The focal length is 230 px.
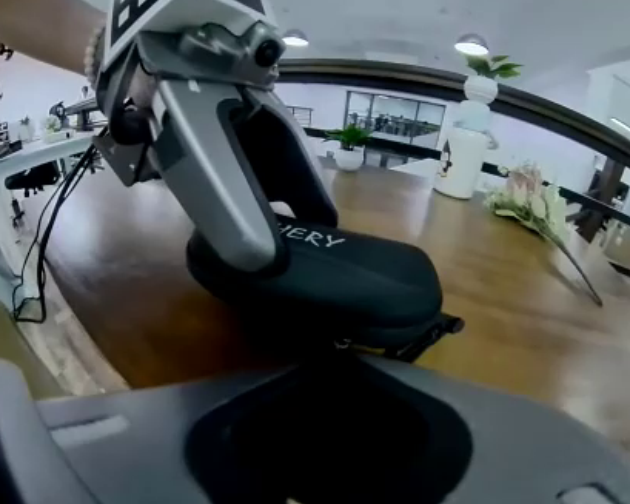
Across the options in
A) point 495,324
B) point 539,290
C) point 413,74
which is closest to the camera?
point 495,324

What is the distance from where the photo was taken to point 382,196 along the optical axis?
0.362 m

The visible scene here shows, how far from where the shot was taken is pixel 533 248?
0.241m

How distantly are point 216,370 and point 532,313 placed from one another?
23.4cm

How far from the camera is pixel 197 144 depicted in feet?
0.279

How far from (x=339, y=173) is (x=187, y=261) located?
39.5cm

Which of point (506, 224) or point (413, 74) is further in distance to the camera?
point (413, 74)

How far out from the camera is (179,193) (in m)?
0.097

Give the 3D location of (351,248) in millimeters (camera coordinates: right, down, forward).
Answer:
(18, -1, 113)

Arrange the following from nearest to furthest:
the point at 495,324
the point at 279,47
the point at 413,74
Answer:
the point at 279,47
the point at 495,324
the point at 413,74

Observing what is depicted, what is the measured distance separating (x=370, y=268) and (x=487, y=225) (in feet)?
1.007

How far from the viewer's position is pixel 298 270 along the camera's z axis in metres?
0.107

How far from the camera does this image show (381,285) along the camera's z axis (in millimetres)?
100

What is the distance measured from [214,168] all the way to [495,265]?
10.41 inches

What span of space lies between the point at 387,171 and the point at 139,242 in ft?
1.675

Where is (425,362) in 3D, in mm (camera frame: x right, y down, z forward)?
(66, 68, 123)

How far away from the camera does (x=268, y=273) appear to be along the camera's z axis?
4.12 inches

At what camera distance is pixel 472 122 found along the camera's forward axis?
32.2 centimetres

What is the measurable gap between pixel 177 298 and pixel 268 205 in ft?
0.336

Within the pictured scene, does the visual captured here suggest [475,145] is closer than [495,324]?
No

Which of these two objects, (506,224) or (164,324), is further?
(506,224)

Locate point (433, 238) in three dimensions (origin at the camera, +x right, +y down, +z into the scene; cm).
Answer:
(13.9, -1.6, 25.0)

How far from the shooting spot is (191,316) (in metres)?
0.138
